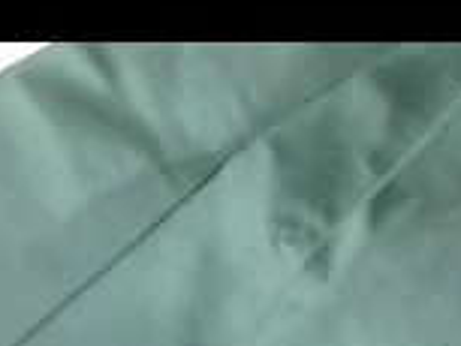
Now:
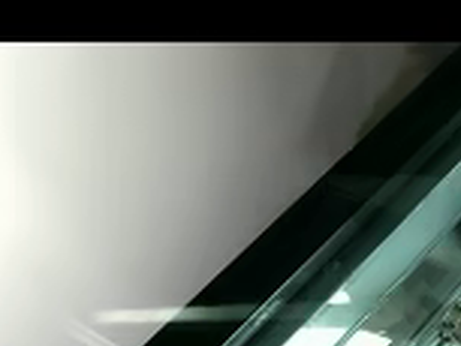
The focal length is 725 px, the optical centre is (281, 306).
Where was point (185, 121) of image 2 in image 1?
out of view
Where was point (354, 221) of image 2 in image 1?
out of view
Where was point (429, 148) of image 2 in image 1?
out of view
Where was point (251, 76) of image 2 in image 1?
out of view
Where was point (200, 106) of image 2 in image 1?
out of view
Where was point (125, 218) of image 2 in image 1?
out of view
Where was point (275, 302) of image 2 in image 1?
out of view
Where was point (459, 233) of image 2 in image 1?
out of view
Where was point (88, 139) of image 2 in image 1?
out of view
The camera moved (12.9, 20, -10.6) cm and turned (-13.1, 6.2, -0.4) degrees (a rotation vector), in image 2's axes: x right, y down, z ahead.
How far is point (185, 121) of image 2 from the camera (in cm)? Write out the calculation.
Match in image 1: out of view, so can't triangulate
Depth by eye ≈ 43.1 cm
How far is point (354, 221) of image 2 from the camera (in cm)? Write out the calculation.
Match in image 1: out of view, so can't triangulate
Depth by eye ≈ 55.7 cm
